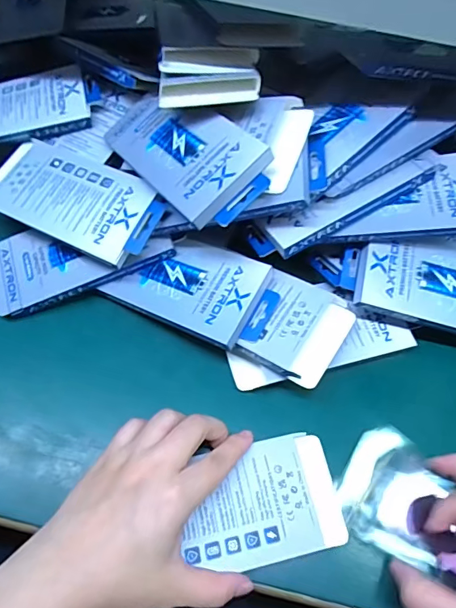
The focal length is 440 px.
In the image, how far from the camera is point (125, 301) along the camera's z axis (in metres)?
0.372

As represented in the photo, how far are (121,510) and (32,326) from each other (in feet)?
0.595

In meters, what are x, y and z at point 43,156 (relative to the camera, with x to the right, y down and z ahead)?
(-0.163, -0.130, 0.393)

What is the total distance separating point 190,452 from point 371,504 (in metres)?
0.140

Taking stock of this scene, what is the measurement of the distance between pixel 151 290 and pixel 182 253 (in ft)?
0.141

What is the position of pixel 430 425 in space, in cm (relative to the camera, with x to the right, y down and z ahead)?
(16.9, 10.2, 37.2)

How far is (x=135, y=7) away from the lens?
0.478 meters

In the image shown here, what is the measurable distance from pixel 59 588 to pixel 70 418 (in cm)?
12.5

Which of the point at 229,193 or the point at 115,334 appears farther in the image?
the point at 115,334

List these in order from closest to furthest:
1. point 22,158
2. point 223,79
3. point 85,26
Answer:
point 223,79, point 22,158, point 85,26

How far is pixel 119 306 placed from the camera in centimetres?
37.3

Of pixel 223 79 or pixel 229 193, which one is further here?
pixel 223 79

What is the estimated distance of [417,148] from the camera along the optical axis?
0.365 m

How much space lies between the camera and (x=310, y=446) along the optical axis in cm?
33.8

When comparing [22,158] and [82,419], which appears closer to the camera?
[82,419]

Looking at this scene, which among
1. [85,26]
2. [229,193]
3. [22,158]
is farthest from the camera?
[85,26]

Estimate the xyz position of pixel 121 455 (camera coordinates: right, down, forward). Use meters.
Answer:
(-0.071, 0.101, 0.295)

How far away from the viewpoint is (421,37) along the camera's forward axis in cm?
29.7

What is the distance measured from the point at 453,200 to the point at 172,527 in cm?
31.9

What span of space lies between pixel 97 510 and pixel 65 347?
142 millimetres

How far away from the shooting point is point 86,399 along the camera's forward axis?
34.5cm

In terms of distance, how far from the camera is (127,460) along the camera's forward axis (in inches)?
11.33

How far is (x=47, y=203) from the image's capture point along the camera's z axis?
1.216 feet
